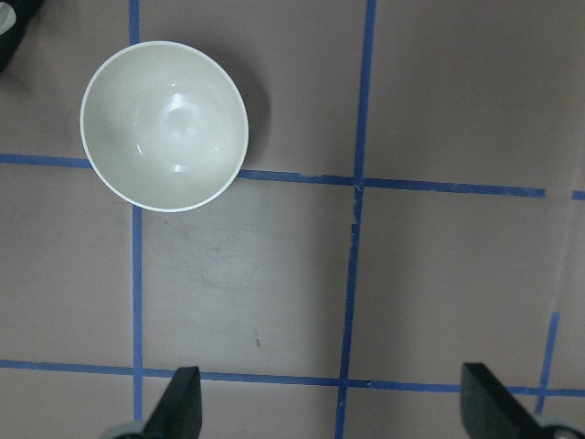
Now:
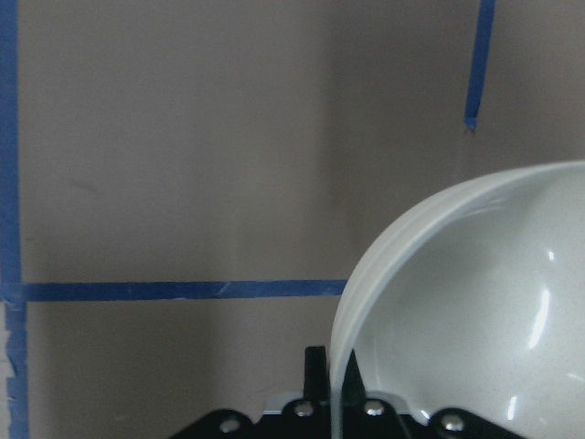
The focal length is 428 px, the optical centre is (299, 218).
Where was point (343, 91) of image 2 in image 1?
[493, 42]
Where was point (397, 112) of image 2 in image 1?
[525, 55]
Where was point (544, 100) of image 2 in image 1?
out of view
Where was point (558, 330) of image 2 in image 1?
out of view
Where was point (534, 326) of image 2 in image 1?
out of view
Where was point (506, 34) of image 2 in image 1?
out of view
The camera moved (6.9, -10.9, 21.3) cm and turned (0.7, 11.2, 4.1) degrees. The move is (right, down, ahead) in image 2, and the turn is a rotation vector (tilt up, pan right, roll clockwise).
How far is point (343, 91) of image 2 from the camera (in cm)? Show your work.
Match in image 1: (493, 42)
Lens distortion: small
Corrected for the turn = (493, 42) rotated by (-0.7, -11.2, -4.1) degrees = (387, 49)
Shift in x = 387 - 343 = 44 px
Pixels from centre = 387 - 299 = 88 px
Depth = (focal length * move right - pixels from centre * move ahead) / shift = (428 * 6.9 - 88 * 21.3) / 44 = (2953.2 - 1874.4) / 44 = 1078.8 / 44 = 24.5 cm
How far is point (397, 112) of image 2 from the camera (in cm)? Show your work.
Match in image 1: (525, 55)
Lens distortion: small
Corrected for the turn = (525, 55) rotated by (-0.7, -11.2, -4.1) degrees = (416, 61)
Shift in y = 61 - 112 = -51 px
Pixels from centre = 61 - 218 = -157 px
Depth = (focal length * move down - pixels from centre * move ahead) / shift = (428 * (-10.9) - (-157) * 21.3) / (-51) = (-4665.2 - (-3344.1)) / (-51) = -1321.1 / (-51) = 25.9 cm
